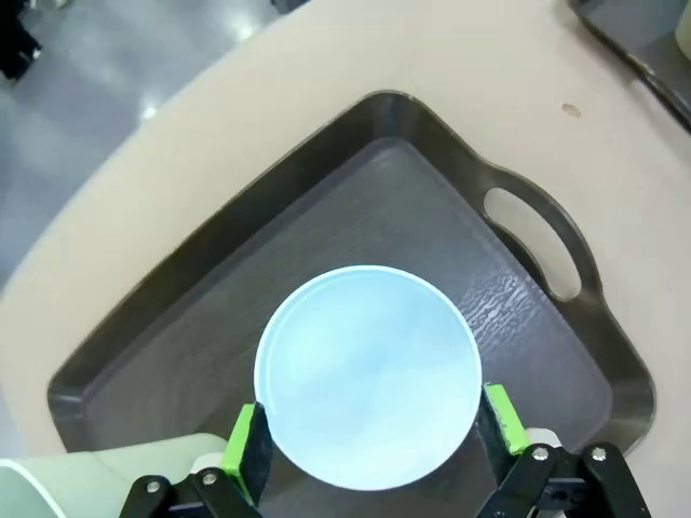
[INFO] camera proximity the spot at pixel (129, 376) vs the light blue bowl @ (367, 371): light blue bowl @ (367, 371)
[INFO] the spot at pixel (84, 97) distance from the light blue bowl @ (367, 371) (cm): 176
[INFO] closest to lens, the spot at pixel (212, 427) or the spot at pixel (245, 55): spot at pixel (212, 427)
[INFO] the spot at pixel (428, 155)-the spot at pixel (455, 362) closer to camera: spot at pixel (455, 362)
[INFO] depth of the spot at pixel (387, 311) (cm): 19
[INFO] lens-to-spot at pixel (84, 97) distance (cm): 125
